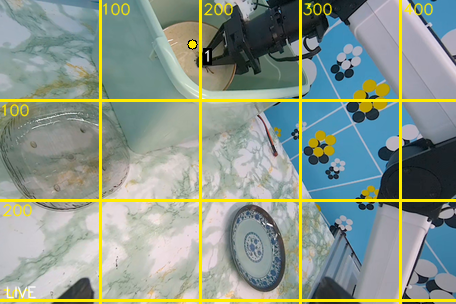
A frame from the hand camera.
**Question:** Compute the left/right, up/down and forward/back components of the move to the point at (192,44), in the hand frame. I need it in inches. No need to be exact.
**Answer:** 1 in to the left, then 3 in up, then 15 in forward.

